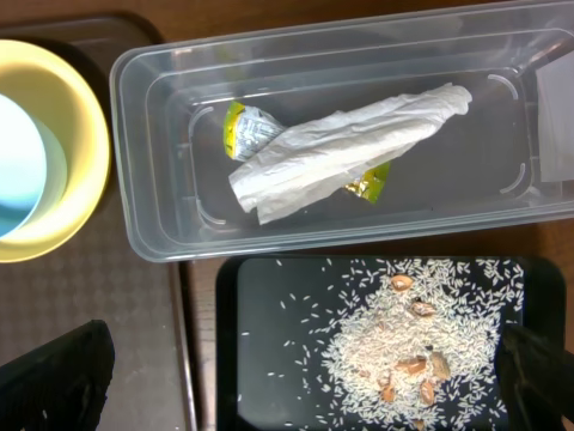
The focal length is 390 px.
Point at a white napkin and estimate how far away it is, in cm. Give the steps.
Position in the image: (337, 132)
Edge pixels: (236, 198), (460, 86)
Size in the image = √((460 - 236)² + (198 - 86)²) = 250 px
Actual size ≈ 19.8 cm
Depth = focal length · actual size / size in the image = 390 · 19.8 / 250 = 30.9 cm
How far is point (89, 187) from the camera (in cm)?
33.6
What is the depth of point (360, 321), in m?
0.338
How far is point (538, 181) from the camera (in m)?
0.328
